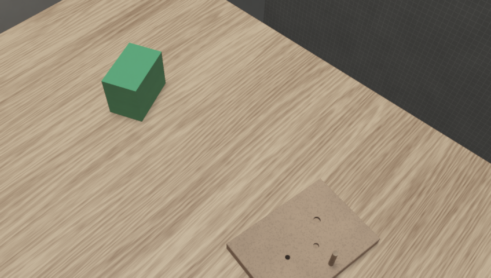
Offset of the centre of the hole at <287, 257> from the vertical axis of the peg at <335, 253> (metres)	0.038 m
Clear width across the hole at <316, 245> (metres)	0.006 m
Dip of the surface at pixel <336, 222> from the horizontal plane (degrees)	0°
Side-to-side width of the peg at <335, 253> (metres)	0.005 m
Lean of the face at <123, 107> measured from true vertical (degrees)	0°
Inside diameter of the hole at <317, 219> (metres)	0.007 m
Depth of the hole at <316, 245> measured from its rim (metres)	0.003 m
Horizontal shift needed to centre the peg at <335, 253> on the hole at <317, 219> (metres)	0.044 m
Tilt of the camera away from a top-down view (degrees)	36°
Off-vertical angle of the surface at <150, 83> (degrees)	0°
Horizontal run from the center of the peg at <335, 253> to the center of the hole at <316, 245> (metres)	0.020 m
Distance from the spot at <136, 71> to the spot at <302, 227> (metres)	0.231 m
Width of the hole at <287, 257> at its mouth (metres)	0.005 m
